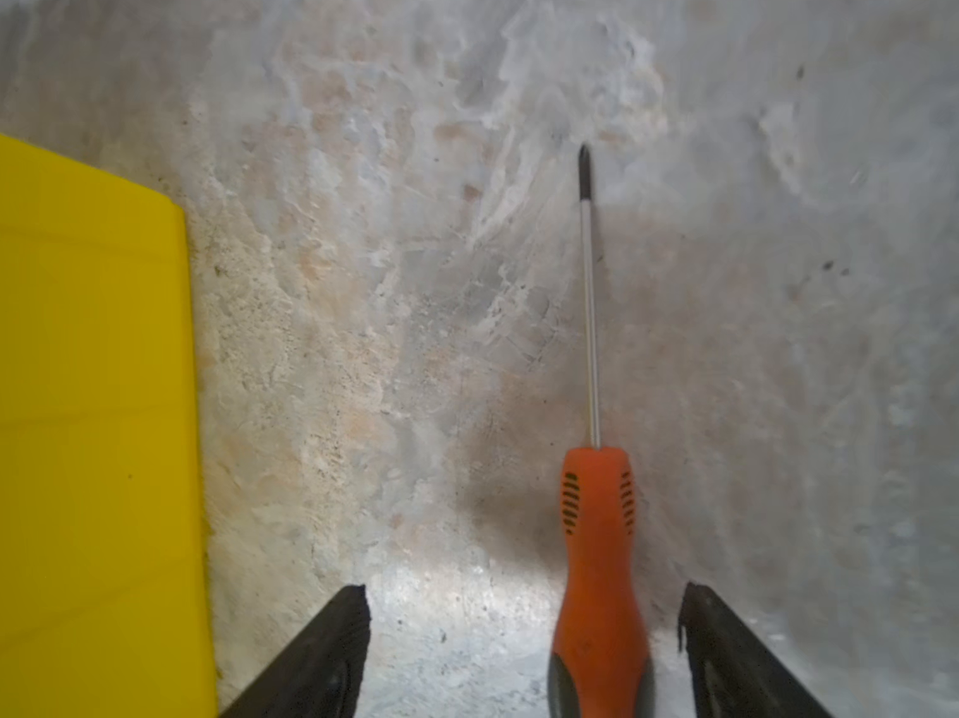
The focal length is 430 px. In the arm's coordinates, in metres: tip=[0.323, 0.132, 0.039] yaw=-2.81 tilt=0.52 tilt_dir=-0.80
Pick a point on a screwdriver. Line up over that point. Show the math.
Screwdriver: pixel (602, 677)
Where the gripper would land: (546, 547)
Offset right in the picture ≈ 0.017 m
Offset up in the picture ≈ -0.018 m
Picture right, in the arm's axes = (cos(yaw), sin(yaw)) = (cos(-2.81), sin(-2.81)) = (-0.946, -0.326)
Picture up, in the arm's axes = (-sin(yaw), cos(yaw)) = (0.326, -0.946)
Move = offset right × picture right + offset up × picture up = 0.017 × (-0.946, -0.326) + (-0.018) × (0.326, -0.946) = (-0.022, 0.011) m
New position = tip + move = (0.323, 0.132) + (-0.022, 0.011) = (0.301, 0.143) m
Distance to move = √((-0.022)² + 0.011²) = 0.025 m
Lined up before the move (within 0.02 m)? 0.025 ≥ 0.02, so no
